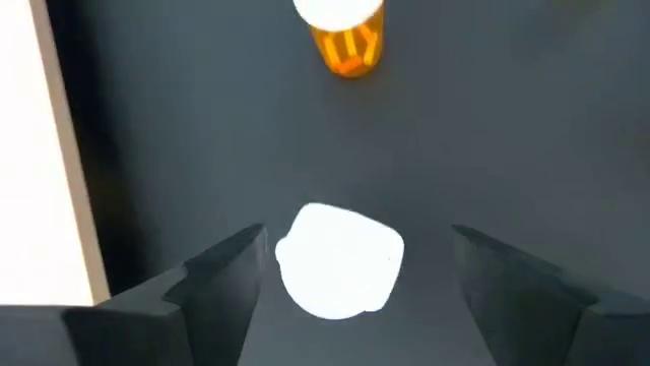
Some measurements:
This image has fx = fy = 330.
- distance camera to the spot at column 219, row 19: 230 mm
- camera range to the spot at column 288, row 193: 210 mm
- measured depth of the spot at column 23, row 96: 195 mm
- less depth (the spot at column 221, row 78 vs the spot at column 582, row 95): The spot at column 582, row 95
- the spot at column 321, row 155 distance to camera: 209 mm
- the spot at column 430, row 107 distance from viewpoint: 201 mm
- line length the spot at column 321, row 155 to the spot at column 288, row 193: 32 mm
